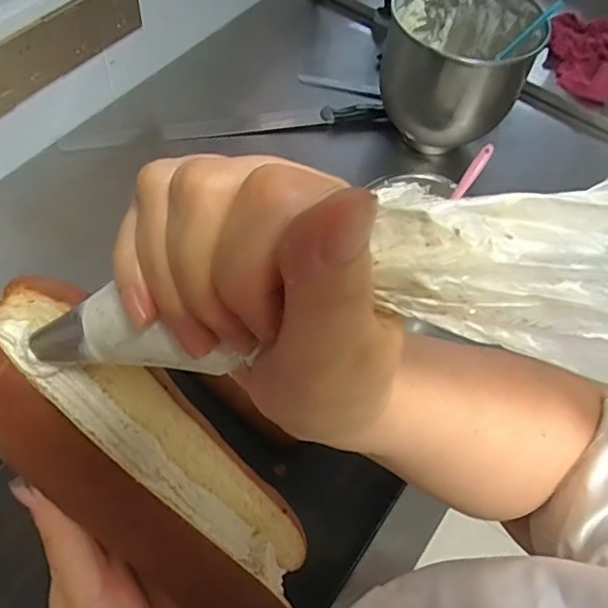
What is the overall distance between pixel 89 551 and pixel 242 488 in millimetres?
76

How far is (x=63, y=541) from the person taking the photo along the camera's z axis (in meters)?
0.24

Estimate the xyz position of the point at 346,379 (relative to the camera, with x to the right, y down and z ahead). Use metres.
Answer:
(0.012, 0.021, 0.159)

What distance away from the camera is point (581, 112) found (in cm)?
113.2

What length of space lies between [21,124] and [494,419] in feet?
2.72

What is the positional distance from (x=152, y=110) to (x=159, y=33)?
0.482ft

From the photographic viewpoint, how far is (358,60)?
125.3cm

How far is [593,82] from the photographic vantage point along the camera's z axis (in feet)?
3.61

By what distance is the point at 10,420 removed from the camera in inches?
7.91

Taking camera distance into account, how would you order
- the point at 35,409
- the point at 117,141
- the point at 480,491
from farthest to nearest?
1. the point at 117,141
2. the point at 480,491
3. the point at 35,409

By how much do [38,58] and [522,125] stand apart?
1.00 meters

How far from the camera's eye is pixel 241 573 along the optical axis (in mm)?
265

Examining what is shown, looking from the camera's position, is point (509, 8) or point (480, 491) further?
point (509, 8)

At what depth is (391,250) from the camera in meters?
0.14

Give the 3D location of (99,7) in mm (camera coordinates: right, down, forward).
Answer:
(-306, -444, 853)

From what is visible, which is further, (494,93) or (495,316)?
(494,93)

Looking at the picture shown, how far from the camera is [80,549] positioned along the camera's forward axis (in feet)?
0.80

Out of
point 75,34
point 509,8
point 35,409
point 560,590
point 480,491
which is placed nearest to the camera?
point 35,409

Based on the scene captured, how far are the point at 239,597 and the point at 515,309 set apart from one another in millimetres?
203

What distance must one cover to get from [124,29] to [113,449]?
2.828 feet

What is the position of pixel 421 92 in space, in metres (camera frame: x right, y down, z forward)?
(0.174, -0.315, 0.868)

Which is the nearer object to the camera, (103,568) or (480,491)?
(103,568)

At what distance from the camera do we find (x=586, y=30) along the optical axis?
1185 mm
